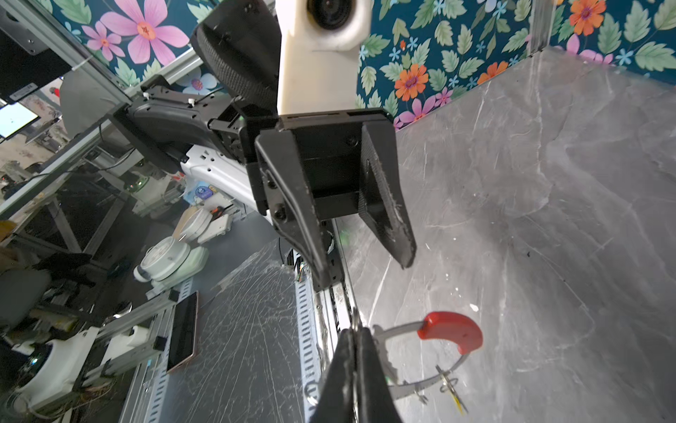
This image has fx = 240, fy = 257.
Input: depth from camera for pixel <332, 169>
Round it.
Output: 17 cm or so.
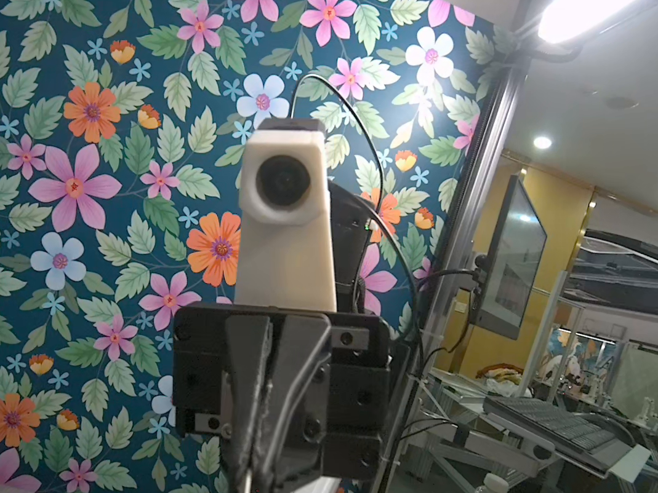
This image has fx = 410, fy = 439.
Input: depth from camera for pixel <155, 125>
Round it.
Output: 66 cm or so.
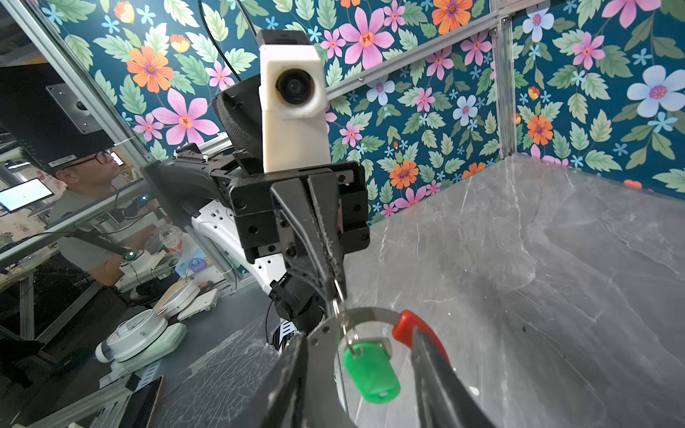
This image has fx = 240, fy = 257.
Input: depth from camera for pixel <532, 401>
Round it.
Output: 32 cm or so.
